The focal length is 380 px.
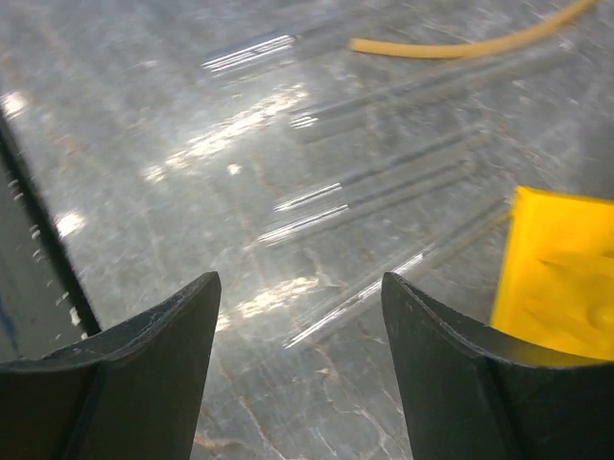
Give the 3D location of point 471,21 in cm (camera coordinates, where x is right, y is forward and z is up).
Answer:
(10.5, 23.5, 13.3)

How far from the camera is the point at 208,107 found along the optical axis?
265 mm

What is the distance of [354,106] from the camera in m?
0.250

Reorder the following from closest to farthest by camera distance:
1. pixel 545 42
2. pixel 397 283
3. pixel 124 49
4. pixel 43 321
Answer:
pixel 397 283
pixel 545 42
pixel 124 49
pixel 43 321

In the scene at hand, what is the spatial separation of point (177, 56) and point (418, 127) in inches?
6.94

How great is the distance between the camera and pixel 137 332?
0.289 feet

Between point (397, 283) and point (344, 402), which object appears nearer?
point (397, 283)

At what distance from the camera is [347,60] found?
0.248m

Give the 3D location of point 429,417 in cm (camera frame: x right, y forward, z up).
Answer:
(3.1, 9.3, -4.7)

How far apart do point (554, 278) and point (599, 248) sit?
0.030m

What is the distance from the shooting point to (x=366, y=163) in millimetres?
252

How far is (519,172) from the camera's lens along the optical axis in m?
0.238

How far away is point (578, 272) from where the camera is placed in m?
0.223

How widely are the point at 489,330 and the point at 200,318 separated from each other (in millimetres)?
83

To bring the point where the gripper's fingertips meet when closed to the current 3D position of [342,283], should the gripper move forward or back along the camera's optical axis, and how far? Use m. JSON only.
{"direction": "forward", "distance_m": 0.112}

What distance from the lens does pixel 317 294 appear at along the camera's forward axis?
0.865 ft

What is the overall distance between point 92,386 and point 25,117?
1.025 ft

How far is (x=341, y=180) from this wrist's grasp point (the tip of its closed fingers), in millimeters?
122

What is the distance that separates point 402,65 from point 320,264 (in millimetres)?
143

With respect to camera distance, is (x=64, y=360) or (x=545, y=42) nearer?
(x=64, y=360)

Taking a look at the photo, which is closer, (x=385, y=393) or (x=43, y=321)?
(x=385, y=393)

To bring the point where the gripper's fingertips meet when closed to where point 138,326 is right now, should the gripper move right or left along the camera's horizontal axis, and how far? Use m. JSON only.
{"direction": "left", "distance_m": 0.039}

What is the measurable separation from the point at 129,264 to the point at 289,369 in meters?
0.143

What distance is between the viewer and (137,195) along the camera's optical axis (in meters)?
0.278

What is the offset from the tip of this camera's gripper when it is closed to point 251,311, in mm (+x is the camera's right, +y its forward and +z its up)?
(-37, 123, -38)

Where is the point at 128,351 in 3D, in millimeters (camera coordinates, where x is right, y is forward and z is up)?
(-36, 75, -24)

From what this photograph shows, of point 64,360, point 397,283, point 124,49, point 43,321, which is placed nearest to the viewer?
point 64,360
